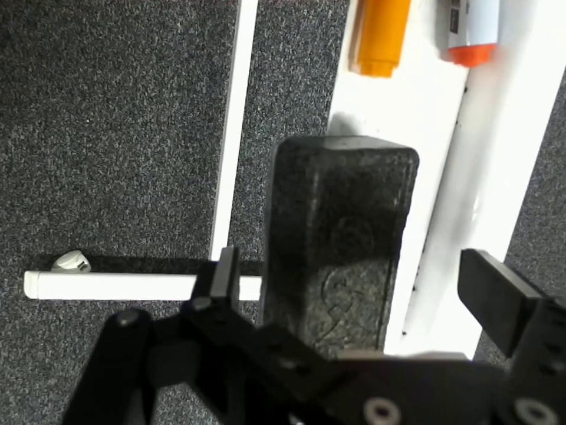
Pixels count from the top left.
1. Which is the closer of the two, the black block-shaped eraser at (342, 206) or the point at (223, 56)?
black block-shaped eraser at (342, 206)
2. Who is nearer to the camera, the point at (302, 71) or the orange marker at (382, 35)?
orange marker at (382, 35)
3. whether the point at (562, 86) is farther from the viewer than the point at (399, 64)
yes
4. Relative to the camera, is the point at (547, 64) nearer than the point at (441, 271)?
yes
